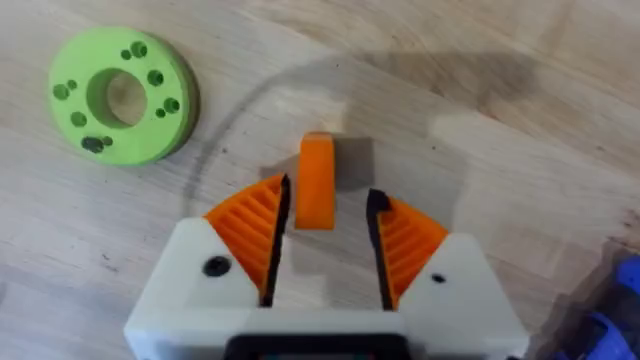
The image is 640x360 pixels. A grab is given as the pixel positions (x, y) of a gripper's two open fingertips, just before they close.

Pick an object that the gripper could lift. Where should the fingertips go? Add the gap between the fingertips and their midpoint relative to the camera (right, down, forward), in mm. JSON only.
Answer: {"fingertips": [[121, 12], [129, 94]], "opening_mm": 51, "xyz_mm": [-129, -78, 238]}

